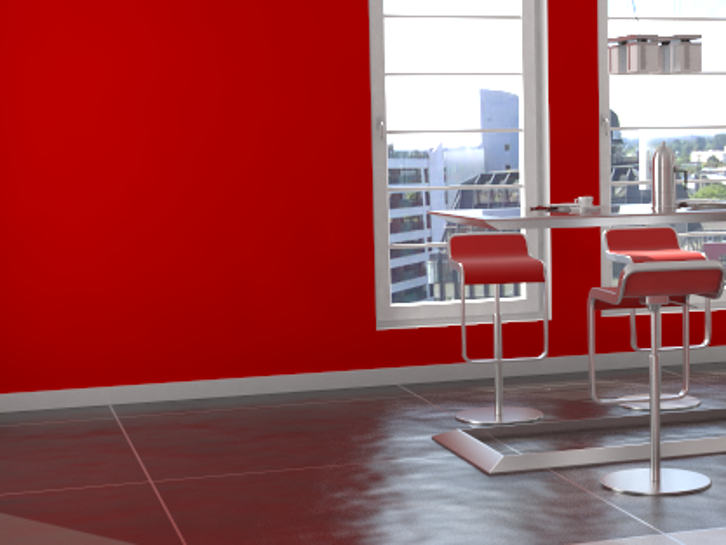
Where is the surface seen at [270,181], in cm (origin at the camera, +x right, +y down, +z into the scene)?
(-47, -47, 807)

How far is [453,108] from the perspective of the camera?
841 cm

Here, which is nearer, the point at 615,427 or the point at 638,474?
the point at 638,474

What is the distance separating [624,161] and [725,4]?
1.10 m

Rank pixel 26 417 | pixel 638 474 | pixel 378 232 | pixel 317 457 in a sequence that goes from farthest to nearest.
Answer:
1. pixel 378 232
2. pixel 26 417
3. pixel 317 457
4. pixel 638 474

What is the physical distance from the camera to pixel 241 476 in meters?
6.16

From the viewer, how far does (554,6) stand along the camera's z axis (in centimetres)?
837

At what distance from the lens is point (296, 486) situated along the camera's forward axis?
234 inches

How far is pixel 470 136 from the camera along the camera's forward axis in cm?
844

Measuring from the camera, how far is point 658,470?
576 centimetres

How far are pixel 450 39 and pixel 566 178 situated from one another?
1.00 m

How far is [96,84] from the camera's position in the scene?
7827 mm

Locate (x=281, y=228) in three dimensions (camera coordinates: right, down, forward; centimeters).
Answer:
(-42, -23, 810)

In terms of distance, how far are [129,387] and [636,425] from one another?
263 centimetres

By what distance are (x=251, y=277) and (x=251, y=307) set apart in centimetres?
15

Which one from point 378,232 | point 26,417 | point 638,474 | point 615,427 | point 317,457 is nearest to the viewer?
point 638,474

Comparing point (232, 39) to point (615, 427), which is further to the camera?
point (232, 39)

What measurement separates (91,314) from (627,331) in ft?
9.63

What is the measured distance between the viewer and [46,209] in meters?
7.82

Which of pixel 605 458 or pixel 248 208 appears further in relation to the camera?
pixel 248 208

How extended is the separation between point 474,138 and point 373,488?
121 inches

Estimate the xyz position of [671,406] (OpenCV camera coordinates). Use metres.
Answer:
(1.48, 0.64, 7.31)

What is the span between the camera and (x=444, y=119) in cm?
840
